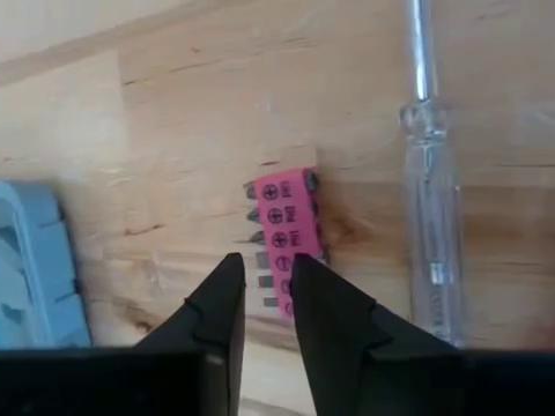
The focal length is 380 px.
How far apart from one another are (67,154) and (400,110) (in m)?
0.152

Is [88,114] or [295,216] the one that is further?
[88,114]

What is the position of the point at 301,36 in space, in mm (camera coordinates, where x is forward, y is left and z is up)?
(114, -7, 52)

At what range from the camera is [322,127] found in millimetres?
117

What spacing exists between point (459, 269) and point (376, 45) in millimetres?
66

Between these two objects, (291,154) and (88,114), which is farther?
(88,114)

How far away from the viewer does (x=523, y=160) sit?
0.097 metres

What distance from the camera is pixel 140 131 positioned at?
150 millimetres

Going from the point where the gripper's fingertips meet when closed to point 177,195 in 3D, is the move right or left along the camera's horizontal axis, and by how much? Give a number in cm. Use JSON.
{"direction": "left", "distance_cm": 4.0}

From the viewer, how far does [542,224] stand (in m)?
0.098

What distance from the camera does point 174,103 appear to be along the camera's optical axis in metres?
0.140

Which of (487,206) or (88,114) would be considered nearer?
(487,206)

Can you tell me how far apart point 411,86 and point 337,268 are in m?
0.059

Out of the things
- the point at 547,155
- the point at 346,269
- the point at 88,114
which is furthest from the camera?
the point at 88,114

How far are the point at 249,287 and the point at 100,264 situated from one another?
0.087 meters

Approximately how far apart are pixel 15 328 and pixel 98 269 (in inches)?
2.90

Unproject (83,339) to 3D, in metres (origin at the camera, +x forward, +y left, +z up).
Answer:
(0.184, 0.101, -0.068)

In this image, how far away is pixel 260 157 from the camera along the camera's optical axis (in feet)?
0.421

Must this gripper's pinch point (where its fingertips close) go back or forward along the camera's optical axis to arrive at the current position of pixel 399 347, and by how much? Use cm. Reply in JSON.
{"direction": "back", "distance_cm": 5.0}

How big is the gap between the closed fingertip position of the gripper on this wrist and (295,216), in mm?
19

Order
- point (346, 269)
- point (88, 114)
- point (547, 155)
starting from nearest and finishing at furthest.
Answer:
point (547, 155) < point (346, 269) < point (88, 114)

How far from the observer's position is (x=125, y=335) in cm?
18.2

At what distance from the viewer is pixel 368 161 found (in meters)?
0.113

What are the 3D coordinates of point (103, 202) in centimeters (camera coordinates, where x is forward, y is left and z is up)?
(16.9, 8.2, 0.2)

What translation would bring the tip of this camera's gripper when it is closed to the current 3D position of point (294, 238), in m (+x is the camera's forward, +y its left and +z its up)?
(0.011, -0.005, 0.009)

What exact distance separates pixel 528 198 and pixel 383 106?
4.3 centimetres

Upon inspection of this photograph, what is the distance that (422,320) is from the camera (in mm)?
114
